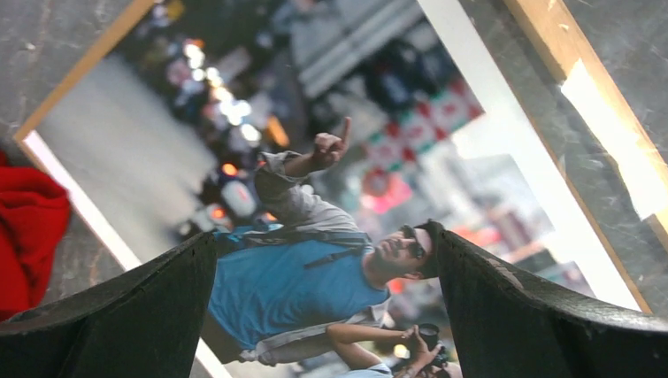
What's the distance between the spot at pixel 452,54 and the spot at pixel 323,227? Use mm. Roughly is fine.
130
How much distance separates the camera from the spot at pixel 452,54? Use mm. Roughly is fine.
208
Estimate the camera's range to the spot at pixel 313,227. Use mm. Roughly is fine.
256
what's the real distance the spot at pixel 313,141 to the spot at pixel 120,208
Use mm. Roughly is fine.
160
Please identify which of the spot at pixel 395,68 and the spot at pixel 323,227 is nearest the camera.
spot at pixel 395,68
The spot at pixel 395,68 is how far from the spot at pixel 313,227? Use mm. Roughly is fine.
112
